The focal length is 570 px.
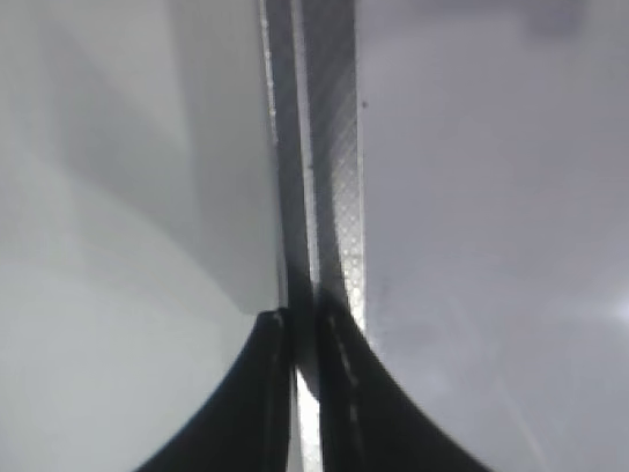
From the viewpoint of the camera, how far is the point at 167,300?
131 millimetres

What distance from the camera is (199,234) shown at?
125 millimetres

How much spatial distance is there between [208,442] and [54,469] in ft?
0.313

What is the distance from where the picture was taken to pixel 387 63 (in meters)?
0.114

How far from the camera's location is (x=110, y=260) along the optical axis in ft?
0.410

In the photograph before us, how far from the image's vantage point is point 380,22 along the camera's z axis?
0.110 m

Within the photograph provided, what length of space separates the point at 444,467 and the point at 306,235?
0.064 meters

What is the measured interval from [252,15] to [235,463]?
0.079 metres

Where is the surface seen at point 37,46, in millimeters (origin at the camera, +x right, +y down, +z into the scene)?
(-52, -36, 104)

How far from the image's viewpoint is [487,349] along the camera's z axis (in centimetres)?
15.3

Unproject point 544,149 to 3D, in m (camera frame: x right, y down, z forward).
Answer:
(0.051, -0.019, 0.129)

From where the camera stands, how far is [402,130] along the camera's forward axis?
0.121 m

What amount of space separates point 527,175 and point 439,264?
2.9 cm

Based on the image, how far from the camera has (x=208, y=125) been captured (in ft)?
0.379

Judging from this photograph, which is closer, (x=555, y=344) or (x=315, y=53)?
(x=315, y=53)

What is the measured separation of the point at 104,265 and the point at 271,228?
0.038 metres

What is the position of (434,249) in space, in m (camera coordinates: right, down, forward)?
(0.028, 0.003, 0.136)

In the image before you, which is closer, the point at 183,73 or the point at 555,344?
the point at 183,73

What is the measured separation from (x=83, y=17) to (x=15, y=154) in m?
0.031

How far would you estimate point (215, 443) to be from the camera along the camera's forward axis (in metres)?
0.074
